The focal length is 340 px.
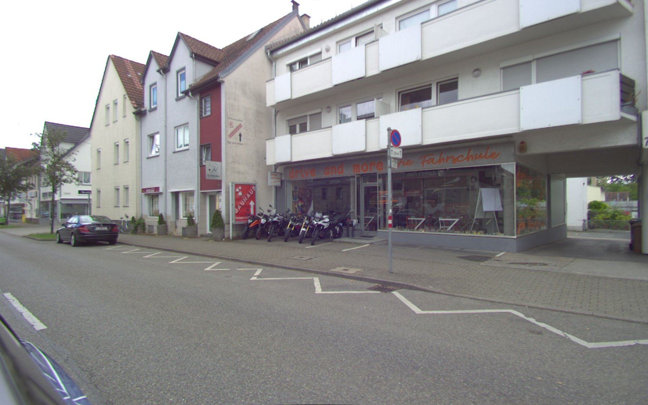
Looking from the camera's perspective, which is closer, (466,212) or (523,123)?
(523,123)

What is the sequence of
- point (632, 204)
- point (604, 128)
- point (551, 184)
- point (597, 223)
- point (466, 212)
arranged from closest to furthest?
point (604, 128), point (551, 184), point (466, 212), point (597, 223), point (632, 204)

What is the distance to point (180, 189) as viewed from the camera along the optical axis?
59.9 feet

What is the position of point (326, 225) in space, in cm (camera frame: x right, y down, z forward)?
(27, 88, 1270)

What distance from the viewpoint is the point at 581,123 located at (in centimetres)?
841

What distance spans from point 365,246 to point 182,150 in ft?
39.0

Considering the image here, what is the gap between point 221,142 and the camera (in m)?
15.6

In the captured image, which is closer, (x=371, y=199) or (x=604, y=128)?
(x=604, y=128)

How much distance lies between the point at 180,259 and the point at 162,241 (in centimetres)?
610

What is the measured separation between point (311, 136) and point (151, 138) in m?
12.5

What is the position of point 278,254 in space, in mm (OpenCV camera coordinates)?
(-1325, 1696, 11074)

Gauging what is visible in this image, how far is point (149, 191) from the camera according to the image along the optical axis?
2027cm

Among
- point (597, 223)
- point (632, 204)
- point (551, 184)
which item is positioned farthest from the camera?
point (632, 204)

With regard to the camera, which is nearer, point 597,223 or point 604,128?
point 604,128

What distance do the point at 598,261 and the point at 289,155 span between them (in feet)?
36.4

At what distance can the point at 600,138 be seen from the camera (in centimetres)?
891

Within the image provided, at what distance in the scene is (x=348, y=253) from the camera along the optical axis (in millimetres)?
10762

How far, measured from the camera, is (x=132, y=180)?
21.7 metres

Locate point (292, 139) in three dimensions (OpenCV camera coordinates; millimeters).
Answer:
(-1153, -2644, 14803)

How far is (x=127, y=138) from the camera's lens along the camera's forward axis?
22.3 m

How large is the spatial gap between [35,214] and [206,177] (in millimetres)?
36039

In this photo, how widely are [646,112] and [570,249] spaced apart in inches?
191

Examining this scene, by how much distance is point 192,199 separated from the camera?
17.9 m
